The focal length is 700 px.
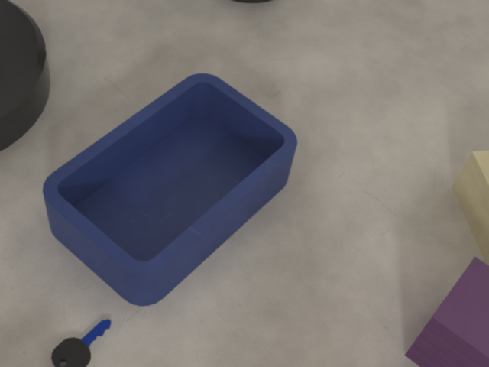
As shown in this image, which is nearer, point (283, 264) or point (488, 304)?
point (488, 304)

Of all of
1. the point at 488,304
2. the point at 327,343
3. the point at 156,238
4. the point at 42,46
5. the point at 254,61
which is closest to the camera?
the point at 488,304

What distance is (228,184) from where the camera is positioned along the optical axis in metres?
0.44

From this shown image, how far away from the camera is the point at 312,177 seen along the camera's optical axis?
1.492 feet

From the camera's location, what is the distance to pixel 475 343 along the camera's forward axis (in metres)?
0.34

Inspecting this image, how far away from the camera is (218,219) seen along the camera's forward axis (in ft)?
1.27

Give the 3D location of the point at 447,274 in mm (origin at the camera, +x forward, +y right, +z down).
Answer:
(421, 122, 54)

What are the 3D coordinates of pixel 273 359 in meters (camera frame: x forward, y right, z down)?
(0.377, 0.016, 0.094)

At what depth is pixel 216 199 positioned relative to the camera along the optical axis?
17.00 inches

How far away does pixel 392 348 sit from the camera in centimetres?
38.9

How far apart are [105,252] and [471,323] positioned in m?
0.19

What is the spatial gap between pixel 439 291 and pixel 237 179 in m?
0.14

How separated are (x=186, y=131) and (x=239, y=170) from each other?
4.6 centimetres

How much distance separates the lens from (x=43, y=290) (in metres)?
0.39

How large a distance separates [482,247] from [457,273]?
25 millimetres

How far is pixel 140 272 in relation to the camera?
0.36 metres

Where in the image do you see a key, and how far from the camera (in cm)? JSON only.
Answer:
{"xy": [78, 347], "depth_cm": 36.6}

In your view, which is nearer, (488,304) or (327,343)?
(488,304)
